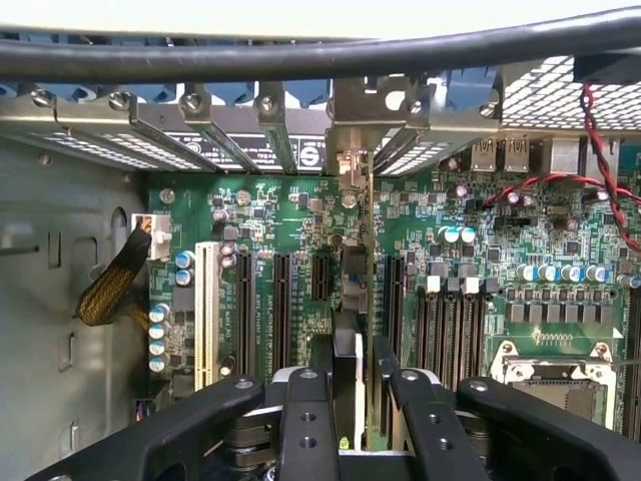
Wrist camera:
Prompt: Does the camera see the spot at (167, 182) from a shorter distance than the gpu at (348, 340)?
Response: no

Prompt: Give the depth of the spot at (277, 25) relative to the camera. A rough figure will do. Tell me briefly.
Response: Close to 7 centimeters.

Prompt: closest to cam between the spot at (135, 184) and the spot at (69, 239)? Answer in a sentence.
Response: The spot at (69, 239) is closest.

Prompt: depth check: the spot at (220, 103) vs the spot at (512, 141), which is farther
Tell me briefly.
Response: The spot at (512, 141).

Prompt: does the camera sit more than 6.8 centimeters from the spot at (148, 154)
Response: yes

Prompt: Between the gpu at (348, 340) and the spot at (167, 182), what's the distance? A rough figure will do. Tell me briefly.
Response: 14 centimeters or so.

